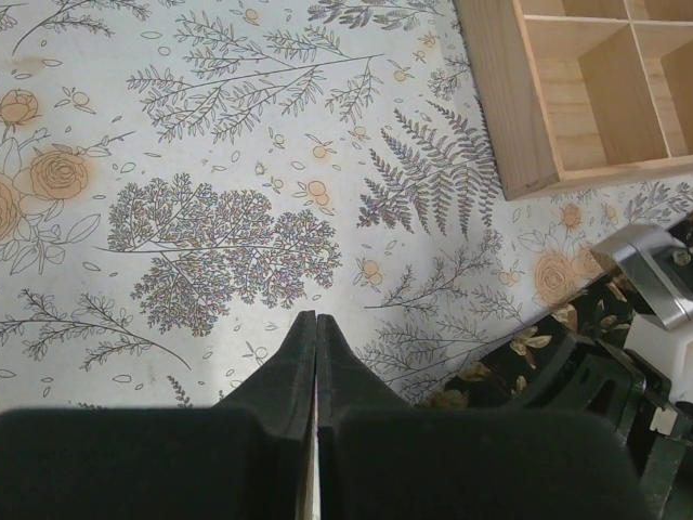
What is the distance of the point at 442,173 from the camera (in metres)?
0.328

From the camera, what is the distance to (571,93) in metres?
0.387

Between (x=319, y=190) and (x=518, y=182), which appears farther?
(x=518, y=182)

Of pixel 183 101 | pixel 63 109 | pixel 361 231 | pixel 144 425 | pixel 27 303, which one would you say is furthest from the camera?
pixel 361 231

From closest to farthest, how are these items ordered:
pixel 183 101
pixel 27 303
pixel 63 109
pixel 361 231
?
pixel 27 303
pixel 63 109
pixel 183 101
pixel 361 231

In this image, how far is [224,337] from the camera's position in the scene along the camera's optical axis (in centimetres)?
25.2

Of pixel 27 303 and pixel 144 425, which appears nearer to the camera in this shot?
pixel 144 425

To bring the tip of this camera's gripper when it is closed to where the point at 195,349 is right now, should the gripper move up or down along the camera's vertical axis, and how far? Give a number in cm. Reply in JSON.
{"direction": "down", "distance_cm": 2.8}

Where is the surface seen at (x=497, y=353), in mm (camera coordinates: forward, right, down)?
(303, 97, 60)

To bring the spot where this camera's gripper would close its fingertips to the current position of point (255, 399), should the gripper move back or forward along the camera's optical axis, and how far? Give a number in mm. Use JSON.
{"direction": "back", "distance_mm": 69}

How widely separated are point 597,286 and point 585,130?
0.433 ft

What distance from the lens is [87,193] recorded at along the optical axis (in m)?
0.236

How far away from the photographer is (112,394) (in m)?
0.226

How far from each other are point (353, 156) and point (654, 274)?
0.179m

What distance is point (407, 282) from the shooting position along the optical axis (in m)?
0.303

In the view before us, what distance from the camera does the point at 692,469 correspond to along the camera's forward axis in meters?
0.187

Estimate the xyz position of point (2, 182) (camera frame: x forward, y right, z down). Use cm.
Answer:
(22.2, -17.1, -3.8)

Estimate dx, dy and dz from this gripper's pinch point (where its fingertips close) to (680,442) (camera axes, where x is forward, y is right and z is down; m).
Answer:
(0.025, 0.131, 0.047)

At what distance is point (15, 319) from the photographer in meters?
0.215

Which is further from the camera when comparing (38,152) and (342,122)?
(342,122)

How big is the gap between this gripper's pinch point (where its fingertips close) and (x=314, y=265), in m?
0.133

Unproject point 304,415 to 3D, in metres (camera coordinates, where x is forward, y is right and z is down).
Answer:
(0.072, -0.007, 0.024)

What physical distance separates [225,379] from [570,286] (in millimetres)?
263

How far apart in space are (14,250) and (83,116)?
7.9 centimetres

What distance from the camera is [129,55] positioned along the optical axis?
0.256 m

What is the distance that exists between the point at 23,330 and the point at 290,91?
200 mm

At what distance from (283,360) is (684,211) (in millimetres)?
459
